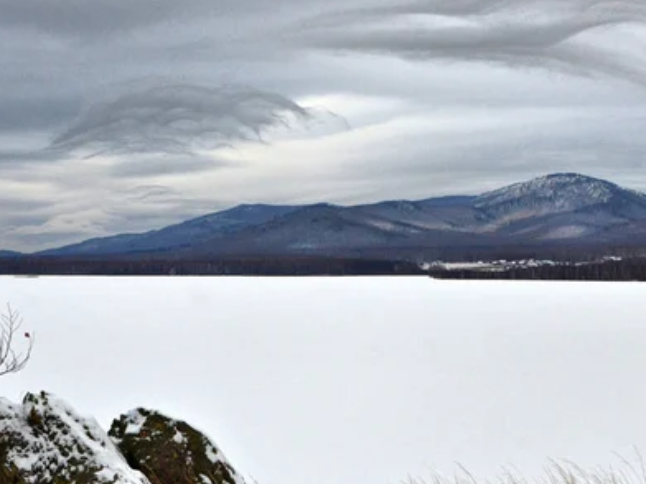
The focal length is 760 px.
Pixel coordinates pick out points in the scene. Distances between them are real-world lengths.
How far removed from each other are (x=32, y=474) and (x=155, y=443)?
2.32 metres

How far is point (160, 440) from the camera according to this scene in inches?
551

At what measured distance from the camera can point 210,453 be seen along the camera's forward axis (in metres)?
14.0

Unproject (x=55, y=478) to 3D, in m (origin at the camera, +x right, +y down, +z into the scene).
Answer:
(-4.35, 3.85, 12.17)

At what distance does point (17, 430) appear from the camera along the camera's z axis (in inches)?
509

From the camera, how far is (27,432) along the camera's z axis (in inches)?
508

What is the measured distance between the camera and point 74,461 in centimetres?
1226

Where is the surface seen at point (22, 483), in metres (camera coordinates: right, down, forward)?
(-4.96, 3.99, 12.32)

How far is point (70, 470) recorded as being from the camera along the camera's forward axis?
1216 cm

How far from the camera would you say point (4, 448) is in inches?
504

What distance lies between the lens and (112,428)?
14676 millimetres

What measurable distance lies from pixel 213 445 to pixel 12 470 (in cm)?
358

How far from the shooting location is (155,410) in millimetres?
14389

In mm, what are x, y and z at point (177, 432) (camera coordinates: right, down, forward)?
(-2736, 3575, 14129)
